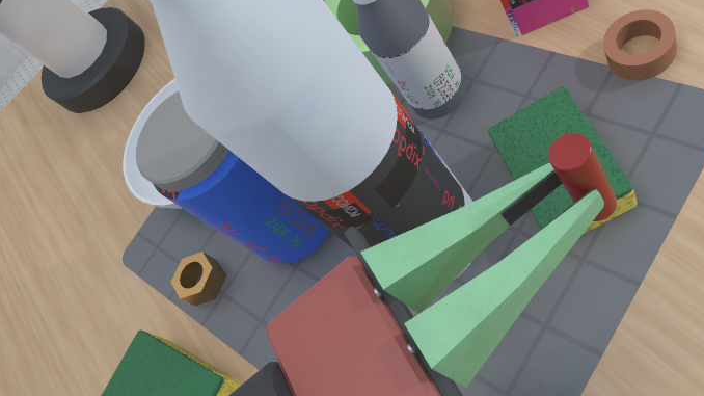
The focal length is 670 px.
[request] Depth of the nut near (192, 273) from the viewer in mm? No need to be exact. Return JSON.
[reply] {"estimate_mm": 605}
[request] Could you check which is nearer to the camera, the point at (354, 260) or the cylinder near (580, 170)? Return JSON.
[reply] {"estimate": "cylinder near (580, 170)"}
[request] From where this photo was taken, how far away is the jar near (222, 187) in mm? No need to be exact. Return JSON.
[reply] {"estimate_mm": 464}
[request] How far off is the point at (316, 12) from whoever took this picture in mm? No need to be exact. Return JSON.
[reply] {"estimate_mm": 317}
